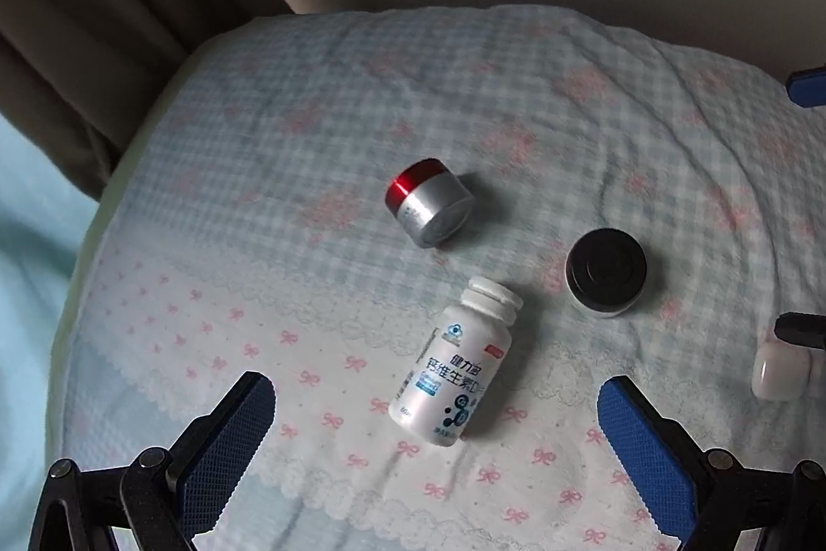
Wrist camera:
Does the width of the white calcium bottle exceed 6.1 cm? Yes or no?
=> no
From the white lid at pixel (484, 295) to the white calcium bottle at pixel (439, 394): what is the 3D move in camera-relative left/right, up/down and forward/back? Give it in centimeters. No need to be exact.
=> left 3, down 6, back 2
